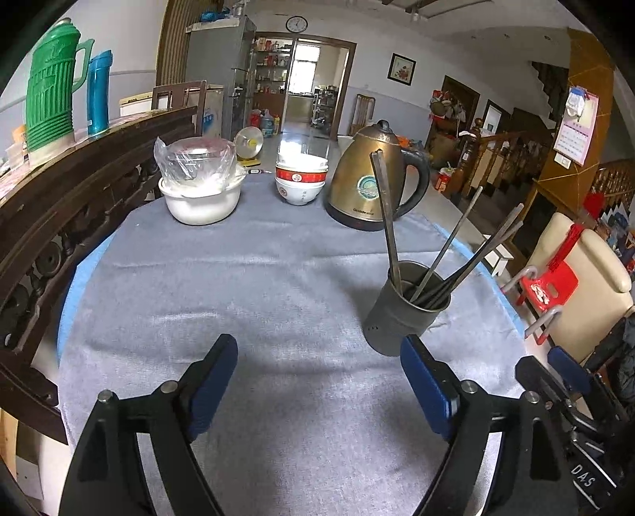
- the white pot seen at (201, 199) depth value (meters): 0.38
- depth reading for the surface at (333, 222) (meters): 0.52
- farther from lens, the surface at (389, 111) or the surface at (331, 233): surface at (389, 111)
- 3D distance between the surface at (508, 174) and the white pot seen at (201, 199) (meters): 3.68
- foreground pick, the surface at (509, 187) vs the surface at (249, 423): surface at (249, 423)
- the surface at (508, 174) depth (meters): 2.37
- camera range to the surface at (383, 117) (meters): 3.76
